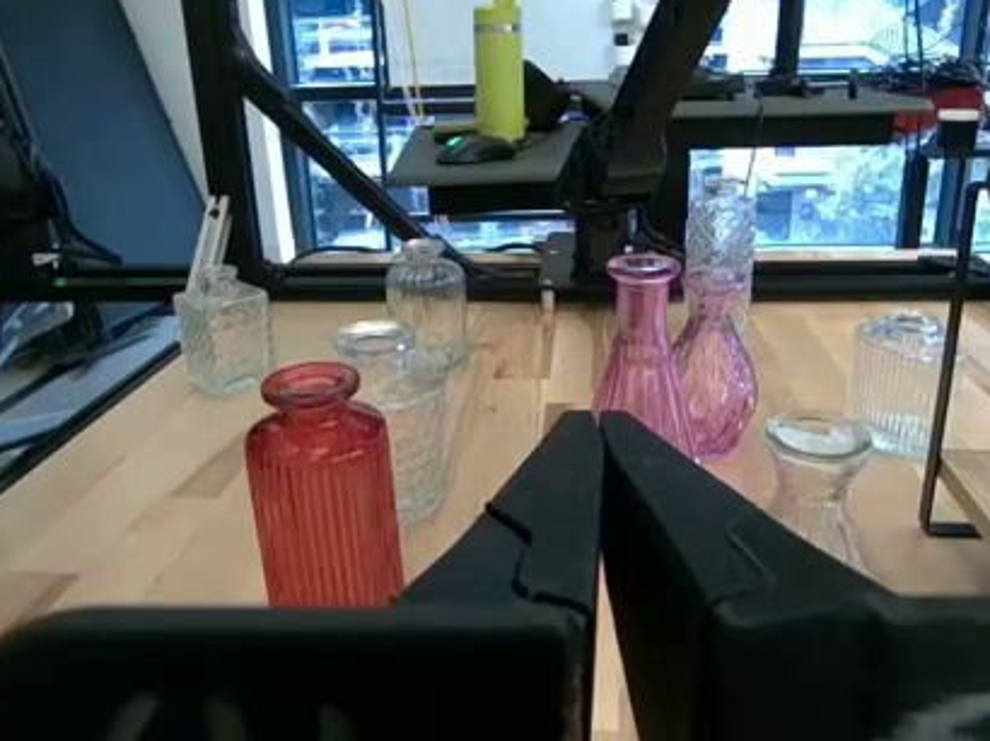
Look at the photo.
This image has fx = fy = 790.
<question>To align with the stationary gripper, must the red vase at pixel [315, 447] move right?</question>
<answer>yes</answer>
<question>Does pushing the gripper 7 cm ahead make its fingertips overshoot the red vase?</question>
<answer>no</answer>
